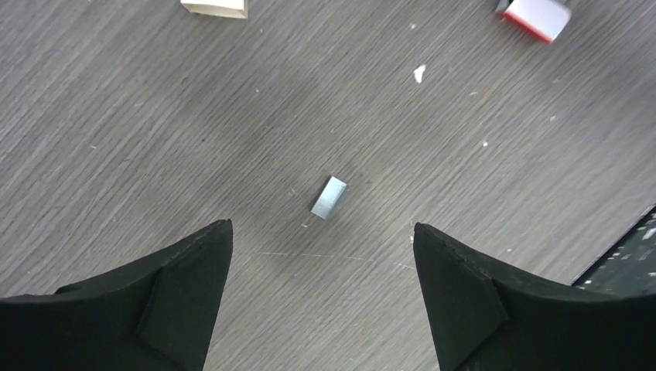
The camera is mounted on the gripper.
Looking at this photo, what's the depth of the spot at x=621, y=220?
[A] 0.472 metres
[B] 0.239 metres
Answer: B
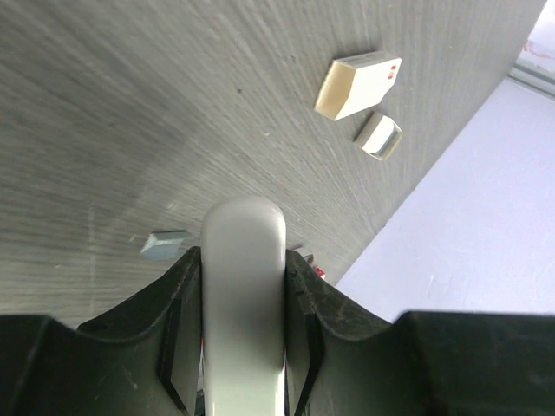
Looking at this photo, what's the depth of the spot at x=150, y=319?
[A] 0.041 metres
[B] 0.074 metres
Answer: B
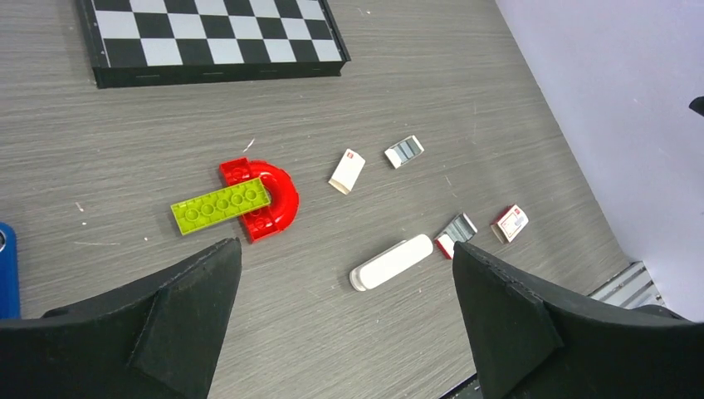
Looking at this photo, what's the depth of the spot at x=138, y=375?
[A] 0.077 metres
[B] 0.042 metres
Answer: A
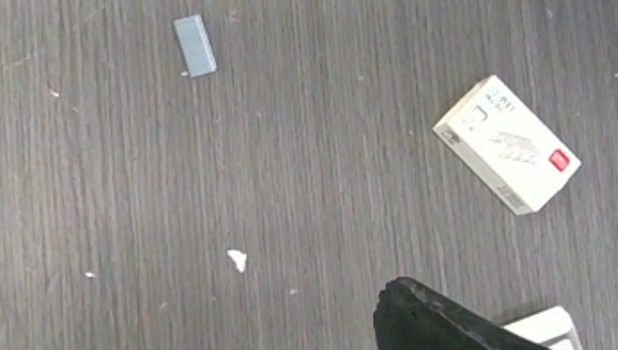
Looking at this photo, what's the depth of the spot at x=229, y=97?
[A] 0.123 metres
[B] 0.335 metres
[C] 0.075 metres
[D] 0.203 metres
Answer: B
